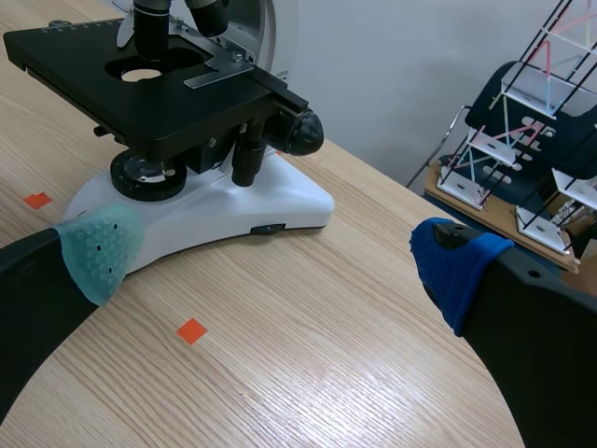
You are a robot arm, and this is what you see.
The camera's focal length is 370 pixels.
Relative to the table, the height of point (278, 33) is 21.0 cm.
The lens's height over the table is 31.6 cm.
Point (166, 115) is 18.5 cm above the table.
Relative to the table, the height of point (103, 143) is 0.0 cm.
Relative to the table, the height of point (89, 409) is 0.0 cm.
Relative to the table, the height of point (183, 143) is 17.5 cm.
